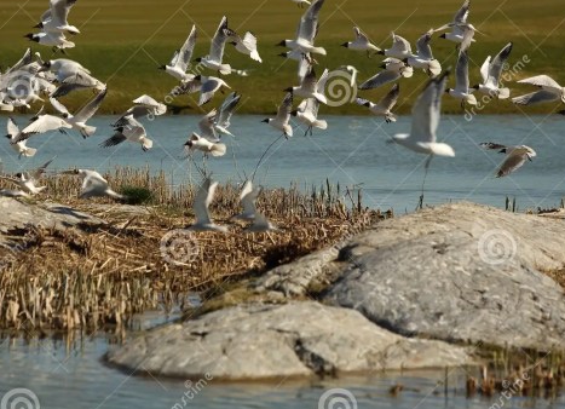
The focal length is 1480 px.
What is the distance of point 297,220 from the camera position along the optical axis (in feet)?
79.0

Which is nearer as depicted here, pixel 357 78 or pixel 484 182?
pixel 484 182

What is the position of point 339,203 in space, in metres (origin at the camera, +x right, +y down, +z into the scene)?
(1.02, -0.01, 26.48)

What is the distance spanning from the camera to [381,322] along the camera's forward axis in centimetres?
1744

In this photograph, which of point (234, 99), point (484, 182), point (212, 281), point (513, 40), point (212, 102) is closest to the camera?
point (212, 281)

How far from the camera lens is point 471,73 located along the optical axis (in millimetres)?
57455

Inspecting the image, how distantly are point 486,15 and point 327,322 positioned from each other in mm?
57188

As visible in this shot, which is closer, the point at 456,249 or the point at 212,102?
the point at 456,249

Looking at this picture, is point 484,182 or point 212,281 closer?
point 212,281

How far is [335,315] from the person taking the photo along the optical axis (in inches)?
680

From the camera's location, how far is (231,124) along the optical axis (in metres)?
51.8

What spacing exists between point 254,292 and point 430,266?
7.26 feet

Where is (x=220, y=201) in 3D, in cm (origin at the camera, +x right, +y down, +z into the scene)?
(-116, -6, 2772)

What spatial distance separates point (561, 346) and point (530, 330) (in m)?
0.41

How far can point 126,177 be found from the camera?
30806mm

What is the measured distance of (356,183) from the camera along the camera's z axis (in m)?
37.9

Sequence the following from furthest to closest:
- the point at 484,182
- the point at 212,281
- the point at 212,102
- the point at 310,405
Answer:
the point at 212,102 > the point at 484,182 > the point at 212,281 > the point at 310,405

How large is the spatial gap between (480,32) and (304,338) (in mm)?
48906

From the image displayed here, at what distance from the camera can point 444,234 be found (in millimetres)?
18857

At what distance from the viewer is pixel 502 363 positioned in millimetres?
16745

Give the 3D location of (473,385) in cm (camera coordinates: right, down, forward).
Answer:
(206, 195, 1601)

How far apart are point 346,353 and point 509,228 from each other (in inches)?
186

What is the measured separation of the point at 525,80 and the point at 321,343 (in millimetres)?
11892
